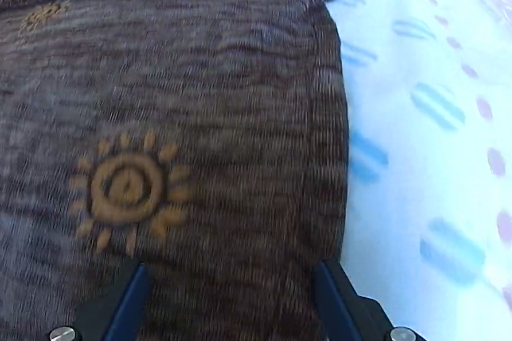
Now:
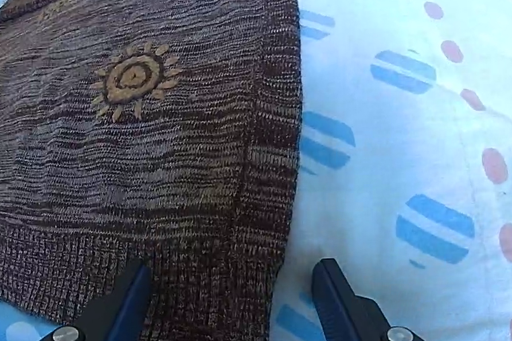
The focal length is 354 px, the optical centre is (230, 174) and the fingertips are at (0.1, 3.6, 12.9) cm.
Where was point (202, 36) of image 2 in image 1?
[222, 143]
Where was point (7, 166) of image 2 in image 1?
out of view
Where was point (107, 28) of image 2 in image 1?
[98, 80]
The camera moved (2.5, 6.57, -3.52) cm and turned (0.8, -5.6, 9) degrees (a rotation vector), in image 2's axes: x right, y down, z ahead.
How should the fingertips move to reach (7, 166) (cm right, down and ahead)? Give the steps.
Match in image 1: out of view, so can't triangulate
Estimated depth ≈ 18.3 cm
Right of the camera ≈ -13.5 cm
Down from the camera ≈ -0.5 cm
From the fingertips = (right, down, depth) - fingertips = (-13.5, -0.5, 18.3) - (0.1, 3.6, 12.9) = (-13.6, -4.1, 5.4) cm
Would closing now pinch that exact spot? no
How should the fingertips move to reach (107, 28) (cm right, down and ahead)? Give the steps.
Match in image 1: (98, 80)
Lens distortion: too large to triangulate
Estimated depth ≈ 22.8 cm
Right of the camera ≈ -8.9 cm
Down from the camera ≈ -10.5 cm
From the fingertips = (right, down, depth) - fingertips = (-8.9, -10.5, 22.8) - (0.1, 3.6, 12.9) = (-9.0, -14.1, 9.9) cm
Would closing now pinch that exact spot? no
